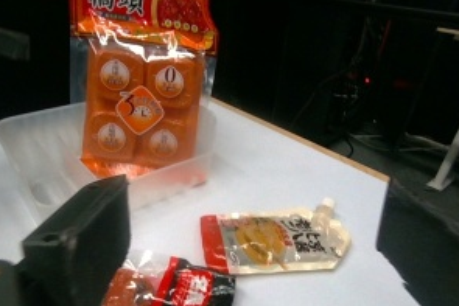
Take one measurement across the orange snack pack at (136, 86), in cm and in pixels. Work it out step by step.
Real span ≈ 15.9 cm
Edges: (86, 86), (210, 86)
Span in the image = 210 − 86 = 124 px
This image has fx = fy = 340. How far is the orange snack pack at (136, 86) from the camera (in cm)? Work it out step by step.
Distance = focal length × real span ÷ span in the image = 340 × 15.9 ÷ 124 = 43.6 cm
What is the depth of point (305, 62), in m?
1.508
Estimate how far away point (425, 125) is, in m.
1.842
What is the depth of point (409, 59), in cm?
183.7
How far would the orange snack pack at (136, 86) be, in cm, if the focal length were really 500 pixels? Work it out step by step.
Distance = focal length × real span ÷ span in the image = 500 × 15.9 ÷ 124 = 64.1 cm
